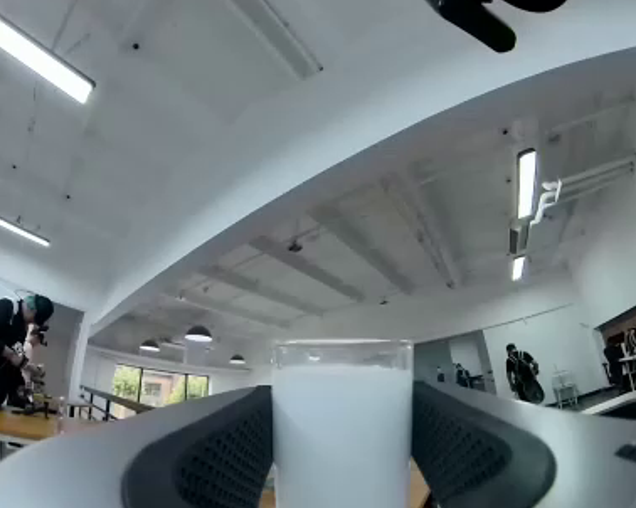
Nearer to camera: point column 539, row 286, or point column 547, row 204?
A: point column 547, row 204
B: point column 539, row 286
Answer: A
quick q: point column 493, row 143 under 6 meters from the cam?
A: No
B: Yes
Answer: B
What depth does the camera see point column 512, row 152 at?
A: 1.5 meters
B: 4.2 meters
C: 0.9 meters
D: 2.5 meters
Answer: D
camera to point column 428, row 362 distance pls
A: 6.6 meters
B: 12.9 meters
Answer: A
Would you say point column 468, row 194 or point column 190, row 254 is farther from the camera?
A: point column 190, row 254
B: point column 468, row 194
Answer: B
